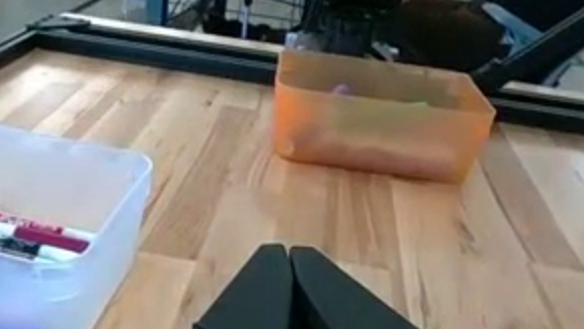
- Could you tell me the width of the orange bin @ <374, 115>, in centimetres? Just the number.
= 18.0
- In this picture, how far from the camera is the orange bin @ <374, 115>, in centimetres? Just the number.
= 54.2
